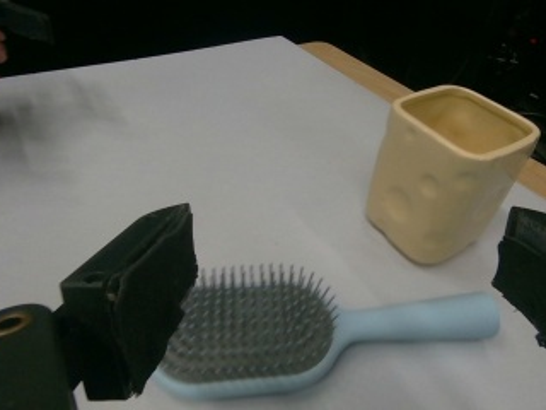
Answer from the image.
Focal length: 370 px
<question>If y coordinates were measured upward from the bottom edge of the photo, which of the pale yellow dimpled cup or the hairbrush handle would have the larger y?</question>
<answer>The pale yellow dimpled cup.</answer>
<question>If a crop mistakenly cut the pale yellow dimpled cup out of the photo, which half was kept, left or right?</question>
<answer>Left.</answer>
